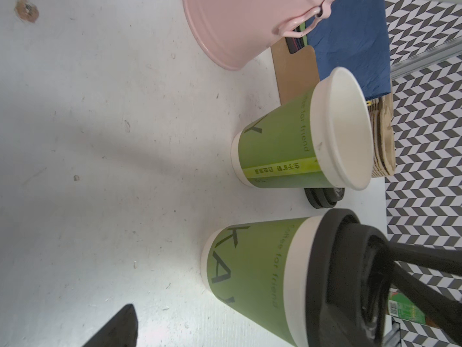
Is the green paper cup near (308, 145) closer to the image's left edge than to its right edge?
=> no
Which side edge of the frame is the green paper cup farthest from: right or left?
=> left
